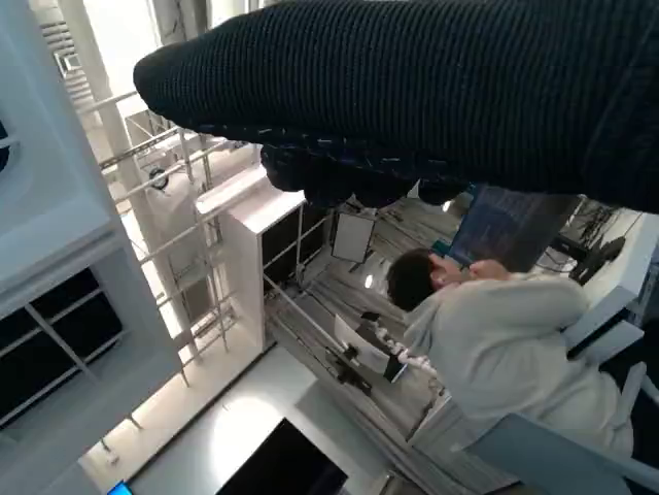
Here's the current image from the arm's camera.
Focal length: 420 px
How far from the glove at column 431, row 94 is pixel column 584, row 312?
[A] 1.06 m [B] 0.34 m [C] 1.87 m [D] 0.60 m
A
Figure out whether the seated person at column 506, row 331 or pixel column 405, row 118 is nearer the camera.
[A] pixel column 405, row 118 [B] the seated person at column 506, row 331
A
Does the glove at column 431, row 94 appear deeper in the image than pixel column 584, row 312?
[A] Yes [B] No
B
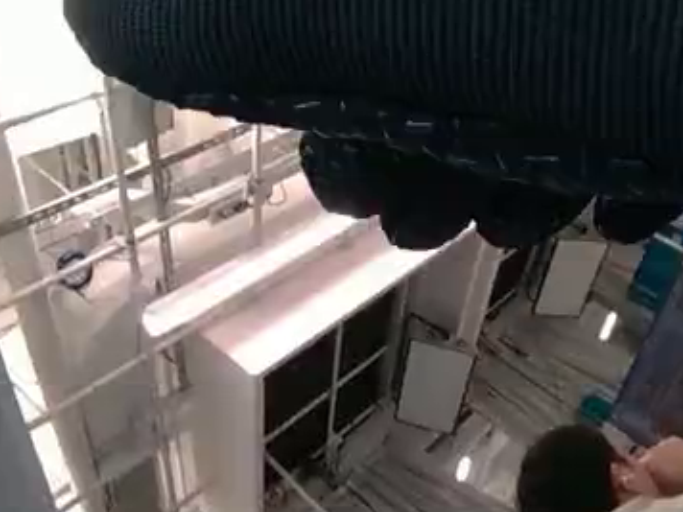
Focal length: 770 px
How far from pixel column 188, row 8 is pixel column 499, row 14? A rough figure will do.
0.03 m
